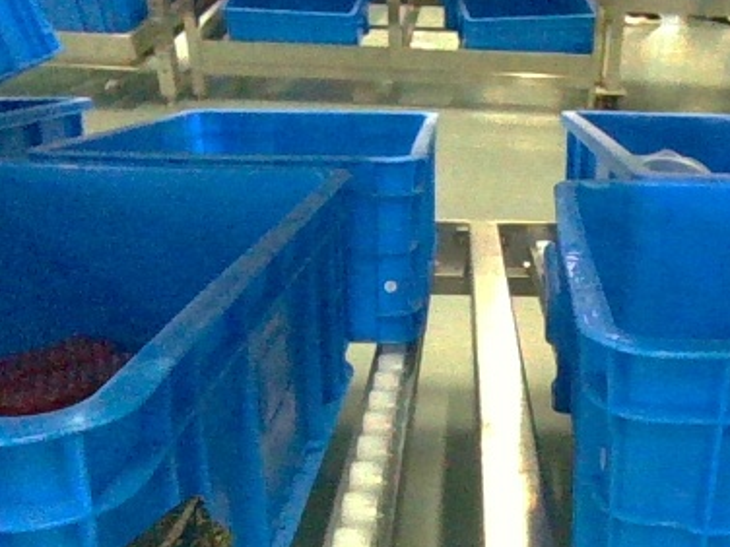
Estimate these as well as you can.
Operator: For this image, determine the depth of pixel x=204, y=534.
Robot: It's 0.093 metres away.
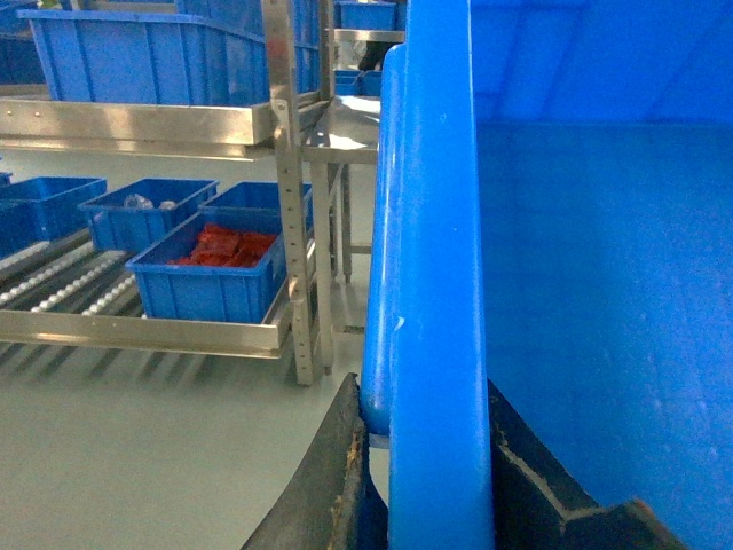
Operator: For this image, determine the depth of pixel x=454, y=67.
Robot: It's 0.101 metres away.
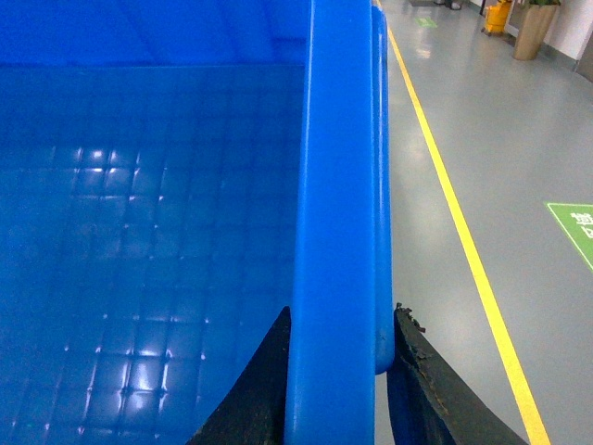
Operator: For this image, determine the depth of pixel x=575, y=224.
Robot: It's 1.779 metres away.
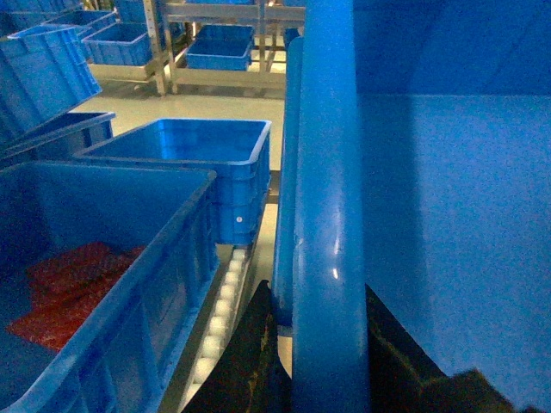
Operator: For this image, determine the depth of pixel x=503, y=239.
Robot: It's 0.241 metres away.
